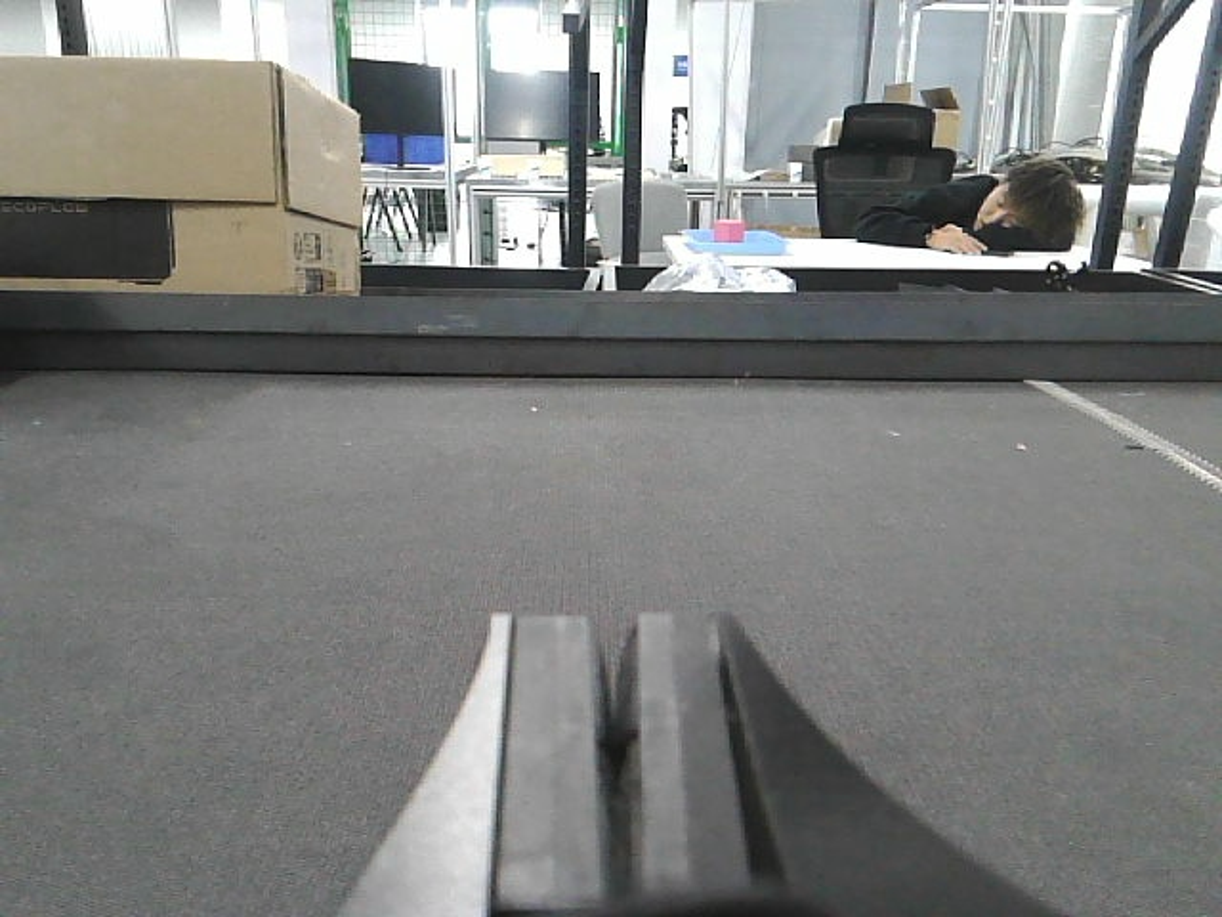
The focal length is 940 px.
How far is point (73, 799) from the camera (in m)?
0.340
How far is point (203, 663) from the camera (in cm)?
42.6
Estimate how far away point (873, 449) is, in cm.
71.9
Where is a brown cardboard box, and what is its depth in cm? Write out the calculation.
Pixel: (249, 153)
Edge pixels: (180, 60), (180, 291)
Size in pixels = 291 - 60 = 231 px
True size ~ 21.0 cm
Distance = focal length * true size / size in pixels = 940 * 21.0 / 231 = 85.5 cm
